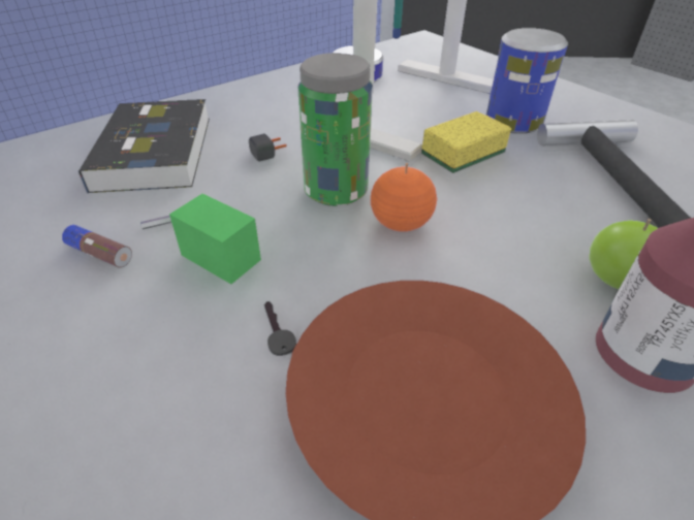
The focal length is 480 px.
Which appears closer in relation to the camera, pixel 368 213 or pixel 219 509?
pixel 219 509

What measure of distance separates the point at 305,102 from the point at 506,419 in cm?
30.7

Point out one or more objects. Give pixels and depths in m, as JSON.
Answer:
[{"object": "key", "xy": [279, 334], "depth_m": 0.373}, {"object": "book", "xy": [148, 147], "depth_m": 0.537}, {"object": "charger", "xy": [263, 147], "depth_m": 0.554}, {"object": "jar", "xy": [335, 127], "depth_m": 0.435}]

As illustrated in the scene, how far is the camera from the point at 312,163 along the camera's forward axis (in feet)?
1.543

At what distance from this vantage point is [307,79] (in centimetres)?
41.8

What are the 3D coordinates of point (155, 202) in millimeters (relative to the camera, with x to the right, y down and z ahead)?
(-208, -62, 506)

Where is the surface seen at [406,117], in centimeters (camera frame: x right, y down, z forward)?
(8.1, -19.8, 65.7)

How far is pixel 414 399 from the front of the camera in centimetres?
33.3

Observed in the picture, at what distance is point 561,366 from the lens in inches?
13.31

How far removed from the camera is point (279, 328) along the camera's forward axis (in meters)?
0.378

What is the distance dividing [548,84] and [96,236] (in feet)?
1.741

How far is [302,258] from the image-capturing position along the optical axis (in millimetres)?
443

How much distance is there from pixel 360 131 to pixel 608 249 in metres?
0.233

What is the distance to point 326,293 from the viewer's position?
16.16 inches

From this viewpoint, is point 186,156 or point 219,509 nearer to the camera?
point 219,509

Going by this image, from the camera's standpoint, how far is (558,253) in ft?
1.481

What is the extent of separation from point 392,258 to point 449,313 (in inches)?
3.35
